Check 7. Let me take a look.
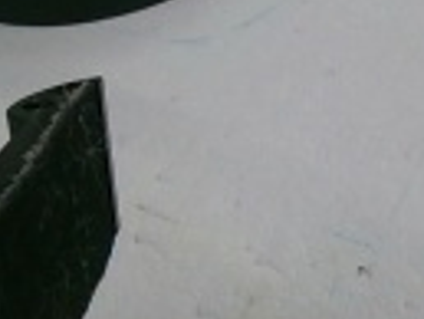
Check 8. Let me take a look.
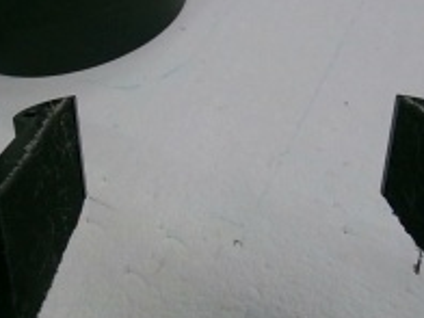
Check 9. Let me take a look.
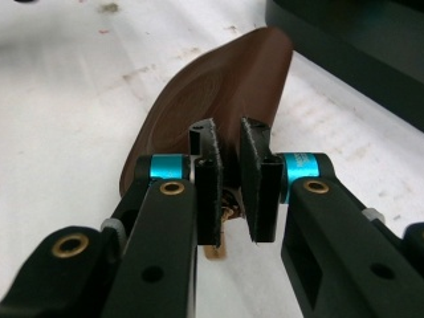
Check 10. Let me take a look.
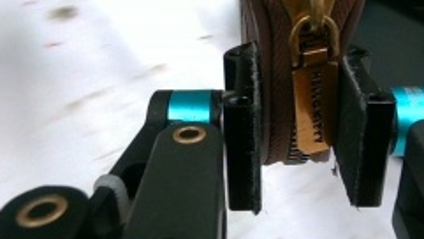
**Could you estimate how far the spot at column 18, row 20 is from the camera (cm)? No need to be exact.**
About 40 centimetres

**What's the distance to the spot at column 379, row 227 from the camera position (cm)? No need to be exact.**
About 19 centimetres

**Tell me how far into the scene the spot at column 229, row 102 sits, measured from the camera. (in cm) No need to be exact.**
About 8 centimetres

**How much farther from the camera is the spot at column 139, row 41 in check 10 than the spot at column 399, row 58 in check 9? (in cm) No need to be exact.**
10 centimetres

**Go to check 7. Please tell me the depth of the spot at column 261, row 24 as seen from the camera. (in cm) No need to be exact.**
About 24 centimetres

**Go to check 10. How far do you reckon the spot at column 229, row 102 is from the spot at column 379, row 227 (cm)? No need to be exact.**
About 15 centimetres

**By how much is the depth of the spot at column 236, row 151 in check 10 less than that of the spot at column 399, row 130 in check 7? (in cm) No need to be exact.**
11 centimetres

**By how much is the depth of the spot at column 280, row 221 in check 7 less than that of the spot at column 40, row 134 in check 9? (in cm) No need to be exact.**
3 centimetres

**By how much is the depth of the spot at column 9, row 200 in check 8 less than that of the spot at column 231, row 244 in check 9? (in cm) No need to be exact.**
8 centimetres

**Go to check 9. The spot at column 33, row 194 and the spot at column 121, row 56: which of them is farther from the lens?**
The spot at column 121, row 56

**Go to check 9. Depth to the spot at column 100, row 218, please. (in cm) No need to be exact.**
About 17 centimetres

